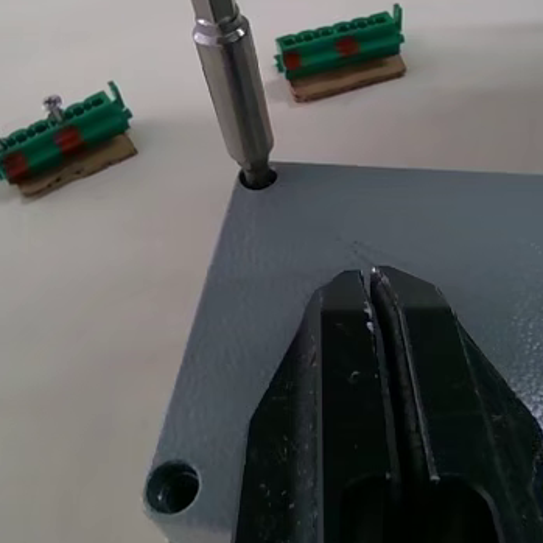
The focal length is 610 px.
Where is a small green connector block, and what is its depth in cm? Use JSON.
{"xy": [347, 42], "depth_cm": 22.1}
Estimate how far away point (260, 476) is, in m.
0.064
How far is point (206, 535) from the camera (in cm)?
8.1
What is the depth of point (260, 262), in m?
0.109
